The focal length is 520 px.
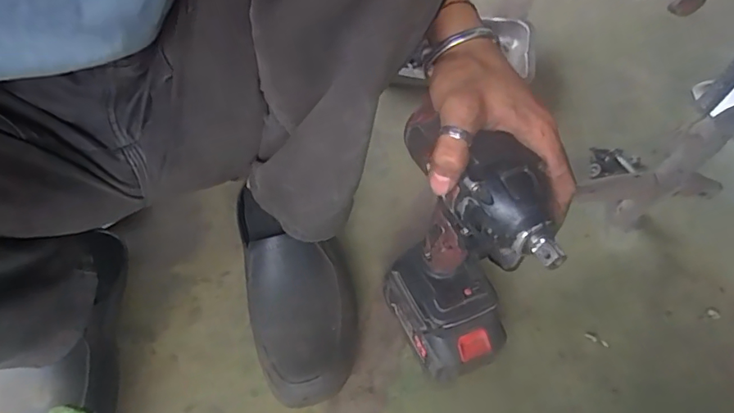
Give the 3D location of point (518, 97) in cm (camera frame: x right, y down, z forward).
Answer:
(9.8, -7.0, 33.7)

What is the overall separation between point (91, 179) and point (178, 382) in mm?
203

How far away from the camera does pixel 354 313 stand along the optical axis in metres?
0.517

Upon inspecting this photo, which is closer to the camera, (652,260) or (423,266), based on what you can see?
(423,266)

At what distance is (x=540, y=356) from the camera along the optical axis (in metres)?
0.507

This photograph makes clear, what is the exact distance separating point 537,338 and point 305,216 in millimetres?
264

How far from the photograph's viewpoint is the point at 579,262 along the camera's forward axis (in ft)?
1.860

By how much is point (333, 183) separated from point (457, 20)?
0.149 meters

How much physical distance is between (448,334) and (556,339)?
0.140 m

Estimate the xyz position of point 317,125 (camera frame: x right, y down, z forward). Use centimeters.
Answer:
(-3.4, -5.5, 35.4)

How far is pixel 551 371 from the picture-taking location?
49.7 cm

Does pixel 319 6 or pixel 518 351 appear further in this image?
pixel 518 351

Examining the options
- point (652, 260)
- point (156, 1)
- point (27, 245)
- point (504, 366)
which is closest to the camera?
point (156, 1)

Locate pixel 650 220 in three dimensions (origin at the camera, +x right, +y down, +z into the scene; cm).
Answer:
(33.5, 1.7, 61.6)

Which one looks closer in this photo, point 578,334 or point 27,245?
point 27,245

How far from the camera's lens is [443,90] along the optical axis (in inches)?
13.23

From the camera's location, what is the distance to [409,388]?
482mm

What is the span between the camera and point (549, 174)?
0.336m

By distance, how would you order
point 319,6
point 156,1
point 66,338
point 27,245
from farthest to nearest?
point 66,338
point 27,245
point 156,1
point 319,6

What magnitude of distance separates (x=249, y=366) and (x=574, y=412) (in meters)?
0.302

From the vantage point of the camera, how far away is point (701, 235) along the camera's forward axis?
62.3 cm

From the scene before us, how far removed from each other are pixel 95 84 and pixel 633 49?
831 mm

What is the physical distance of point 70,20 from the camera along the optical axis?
10.71 inches
